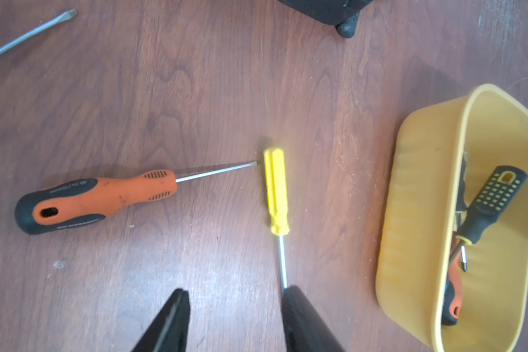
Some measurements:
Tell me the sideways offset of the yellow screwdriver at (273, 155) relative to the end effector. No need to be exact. right: 3 centimetres
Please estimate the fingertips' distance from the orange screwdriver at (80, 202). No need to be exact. about 10 centimetres
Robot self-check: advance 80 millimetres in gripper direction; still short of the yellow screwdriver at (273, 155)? yes
